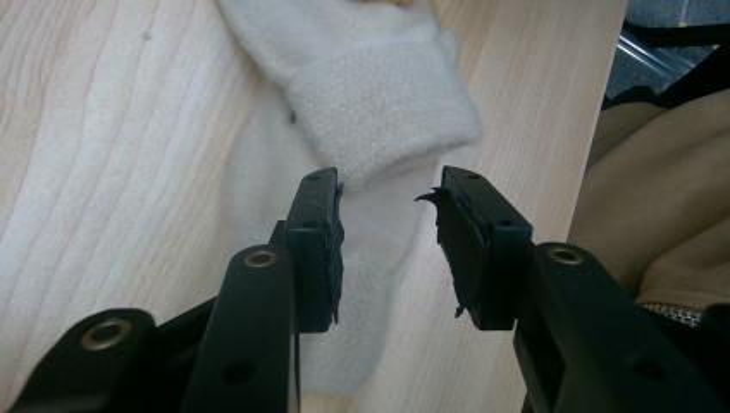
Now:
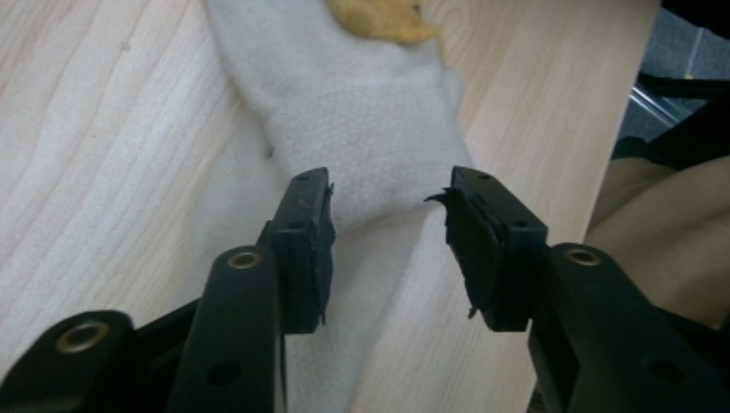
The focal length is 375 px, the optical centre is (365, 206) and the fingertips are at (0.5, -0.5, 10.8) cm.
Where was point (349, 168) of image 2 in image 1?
[367, 120]
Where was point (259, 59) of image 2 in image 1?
[271, 34]
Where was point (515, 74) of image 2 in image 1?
[507, 30]
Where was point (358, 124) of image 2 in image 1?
[369, 81]
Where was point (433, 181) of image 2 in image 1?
[441, 125]
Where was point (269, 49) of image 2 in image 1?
[279, 23]
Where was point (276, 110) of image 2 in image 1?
[294, 79]
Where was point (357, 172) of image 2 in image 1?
[374, 123]
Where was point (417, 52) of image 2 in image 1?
[413, 11]
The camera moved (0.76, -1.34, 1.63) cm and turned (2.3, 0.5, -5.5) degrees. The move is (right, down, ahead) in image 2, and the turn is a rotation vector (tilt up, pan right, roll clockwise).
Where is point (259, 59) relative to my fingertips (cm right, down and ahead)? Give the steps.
Same point in image 1: (271, 34)
Lens distortion: small
Without the rotation = (271, 34) rotated by (-2.3, -0.5, 5.5) degrees = (285, 43)
Parallax in x = 285 - 259 = 26 px
Pixels from centre = 285 - 365 = -80 px
Depth = (focal length · move right - pixels from centre · move ahead) / parallax = (375 · 0.76 - (-80) · 1.63) / 26 = (285 - (-130.4)) / 26 = 415.4 / 26 = 16.0 cm
Right of the camera = (x - centre x) · depth / focal length = (259 - 365) · 16.0 / 375 = -4.5 cm
Down from the camera = (y - centre y) · depth / focal length = (59 - 206) · 16.0 / 375 = -6.3 cm
From the fingertips = (right, down, depth) - fingertips = (-4.5, -6.3, 16.0) - (0.5, -0.5, 10.8) = (-5.0, -5.8, 5.2) cm
Would the fingertips close on that exact spot? no
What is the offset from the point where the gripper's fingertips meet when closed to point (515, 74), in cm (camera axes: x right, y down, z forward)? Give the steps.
Same point in image 1: (507, 30)
Lens distortion: small, but the shift is too small to rely on once the turn is undone
Depth by eye ≈ 20.5 cm
Right of the camera = (x - centre x) · depth / focal length = (515 - 365) · 20.5 / 375 = 8.2 cm
Down from the camera = (y - centre y) · depth / focal length = (74 - 206) · 20.5 / 375 = -7.2 cm
From the fingertips = (right, down, depth) - fingertips = (8.2, -7.2, 20.5) - (0.5, -0.5, 10.8) = (7.7, -6.7, 9.7) cm
Would the fingertips close on that exact spot? no
